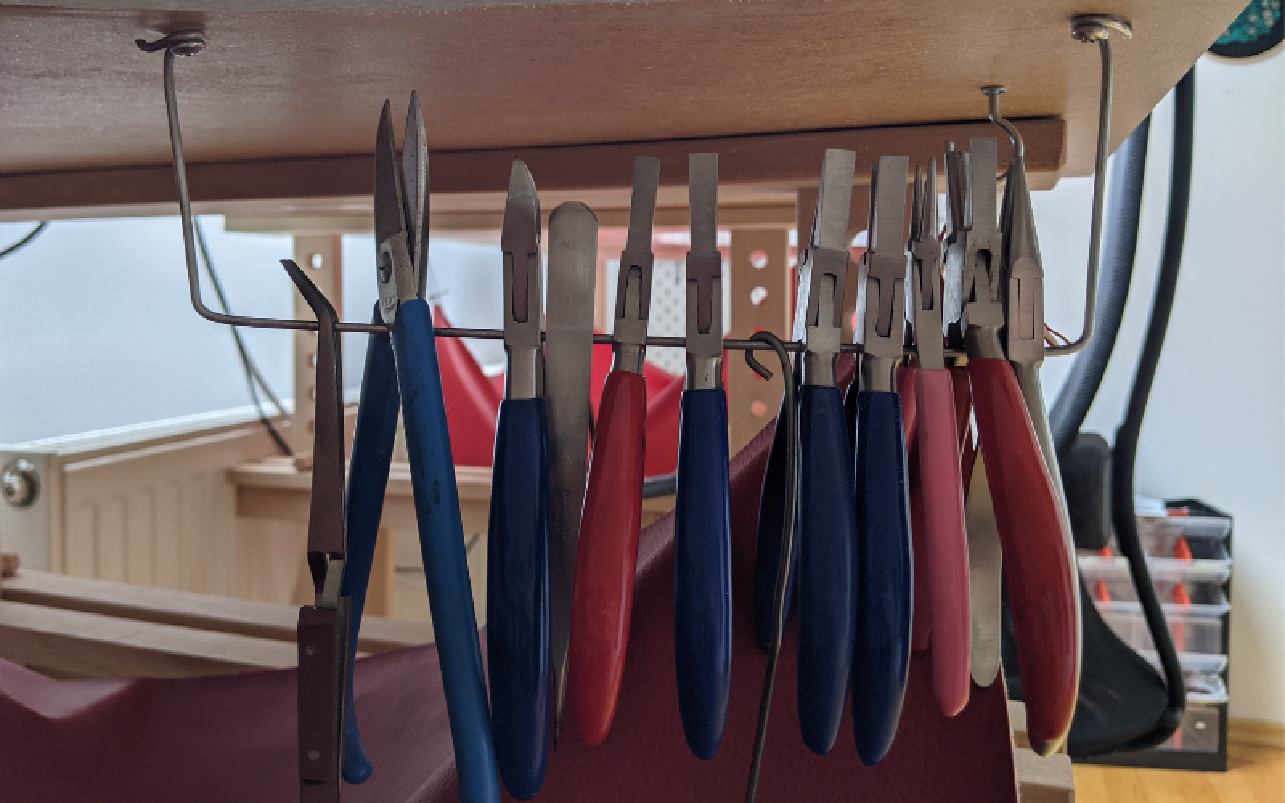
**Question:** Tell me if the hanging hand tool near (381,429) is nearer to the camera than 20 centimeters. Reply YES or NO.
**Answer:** NO

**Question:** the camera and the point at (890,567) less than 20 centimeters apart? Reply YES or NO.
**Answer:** NO

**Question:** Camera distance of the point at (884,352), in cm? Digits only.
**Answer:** 26.1

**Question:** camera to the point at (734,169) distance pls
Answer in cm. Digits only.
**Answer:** 37.0

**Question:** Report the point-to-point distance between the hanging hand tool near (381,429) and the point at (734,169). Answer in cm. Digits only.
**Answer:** 14.4

